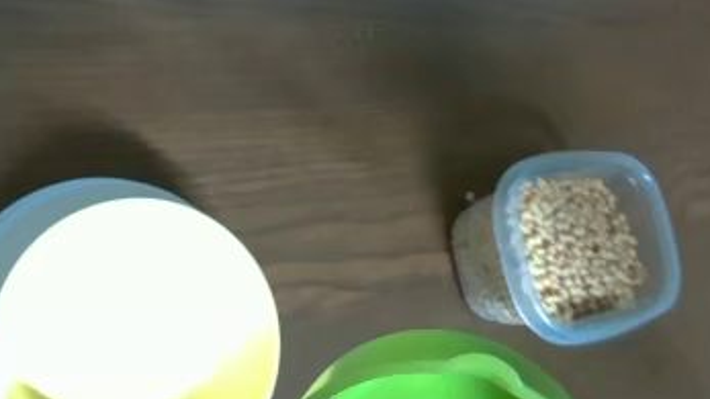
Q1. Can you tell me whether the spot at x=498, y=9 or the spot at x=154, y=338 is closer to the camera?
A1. The spot at x=154, y=338

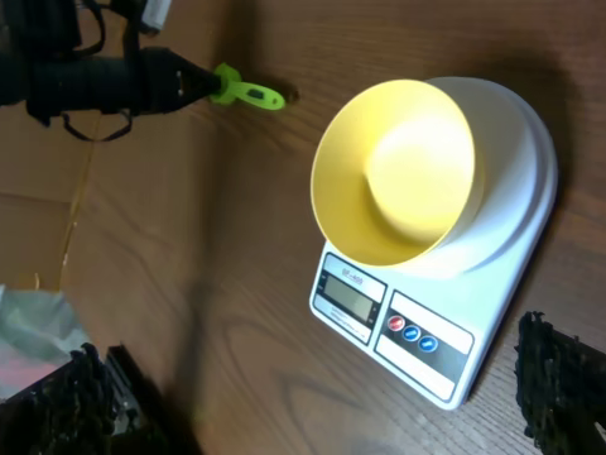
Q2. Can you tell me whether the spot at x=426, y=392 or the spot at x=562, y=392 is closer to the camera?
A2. The spot at x=562, y=392

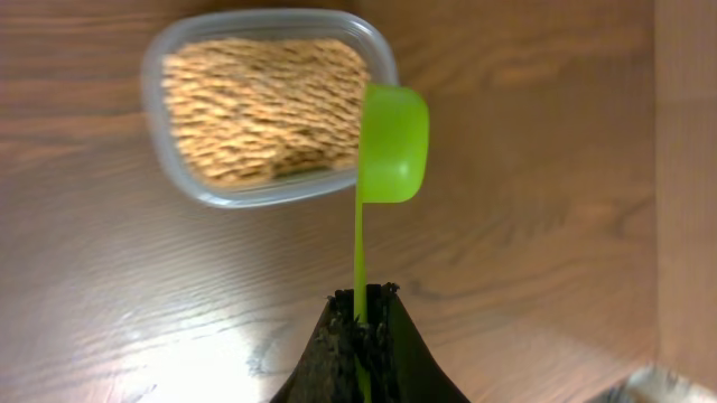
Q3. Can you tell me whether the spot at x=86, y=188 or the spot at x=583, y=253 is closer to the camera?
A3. The spot at x=86, y=188

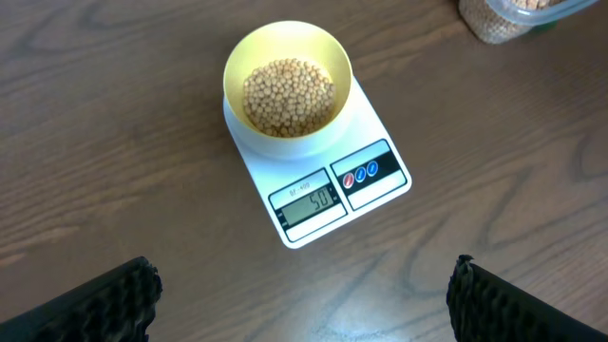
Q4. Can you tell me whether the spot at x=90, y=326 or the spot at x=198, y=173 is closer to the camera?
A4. The spot at x=90, y=326

